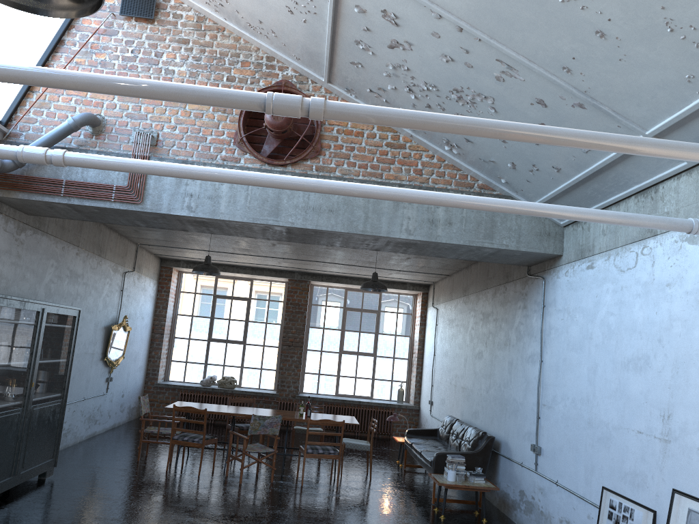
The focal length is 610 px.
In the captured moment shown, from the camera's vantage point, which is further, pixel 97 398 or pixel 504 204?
pixel 97 398

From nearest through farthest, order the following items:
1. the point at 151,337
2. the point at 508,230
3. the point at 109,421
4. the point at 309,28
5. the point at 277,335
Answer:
the point at 309,28, the point at 508,230, the point at 109,421, the point at 151,337, the point at 277,335

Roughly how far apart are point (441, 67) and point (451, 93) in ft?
1.23

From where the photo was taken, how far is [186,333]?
15.8 metres

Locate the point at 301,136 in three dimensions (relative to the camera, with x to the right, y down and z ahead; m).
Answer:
(-0.57, -1.50, 7.22)

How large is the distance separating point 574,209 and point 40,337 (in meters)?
6.37

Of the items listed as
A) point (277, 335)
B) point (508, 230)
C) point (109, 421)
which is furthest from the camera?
point (277, 335)

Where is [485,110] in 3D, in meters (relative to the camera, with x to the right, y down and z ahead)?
(1.34, -1.49, 5.95)

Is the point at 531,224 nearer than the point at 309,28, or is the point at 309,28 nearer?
the point at 309,28

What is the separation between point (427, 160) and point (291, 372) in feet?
29.3

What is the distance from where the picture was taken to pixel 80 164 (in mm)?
3882

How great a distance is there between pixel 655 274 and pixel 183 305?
1277 cm

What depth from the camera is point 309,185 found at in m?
3.95

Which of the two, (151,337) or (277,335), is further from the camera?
(277,335)

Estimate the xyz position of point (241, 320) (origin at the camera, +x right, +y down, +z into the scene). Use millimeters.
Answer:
(-2849, 1537, 15941)

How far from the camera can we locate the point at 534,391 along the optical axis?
7.81 m

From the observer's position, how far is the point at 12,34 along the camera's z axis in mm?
6599

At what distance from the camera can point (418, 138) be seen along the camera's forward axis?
24.2 ft

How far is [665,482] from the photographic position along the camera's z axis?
15.9 ft

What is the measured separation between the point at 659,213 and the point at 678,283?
0.72m

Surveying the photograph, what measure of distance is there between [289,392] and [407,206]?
895 centimetres

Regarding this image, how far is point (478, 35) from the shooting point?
4.87 metres

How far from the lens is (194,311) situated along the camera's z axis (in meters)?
15.9
